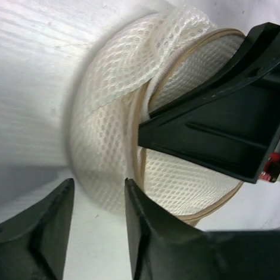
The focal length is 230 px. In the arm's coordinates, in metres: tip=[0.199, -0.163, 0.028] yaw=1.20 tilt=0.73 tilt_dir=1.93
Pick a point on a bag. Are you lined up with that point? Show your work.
Bag: at (111, 137)
Where the gripper would land if lowered straight down: (89, 172)
Offset right in the image ~ 0.014 m
Offset up in the image ~ 0.025 m
Image right, in the arm's axes = (cos(yaw), sin(yaw)) = (cos(1.20), sin(1.20)) = (0.362, 0.932)
Image up, in the arm's axes = (-sin(yaw), cos(yaw)) = (-0.932, 0.362)
Move = offset right * image right + offset up * image up = 0.014 * (0.362, 0.932) + 0.025 * (-0.932, 0.362) = (-0.018, 0.022) m
Target = tip + move = (0.199, -0.163) + (-0.018, 0.022) = (0.181, -0.141) m
Distance to move = sqrt((-0.018)**2 + 0.022**2) = 0.028 m
Lined up (within 0.02 m)? 0.028 >= 0.02, so no
